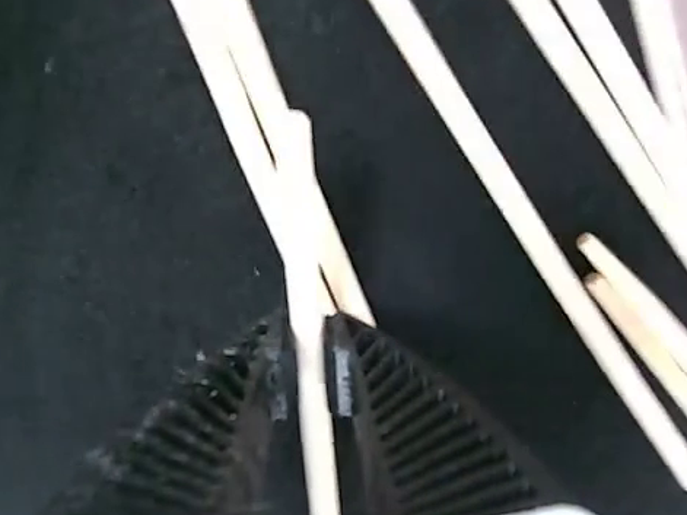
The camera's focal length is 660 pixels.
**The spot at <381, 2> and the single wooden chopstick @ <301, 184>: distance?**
Around 36 millimetres

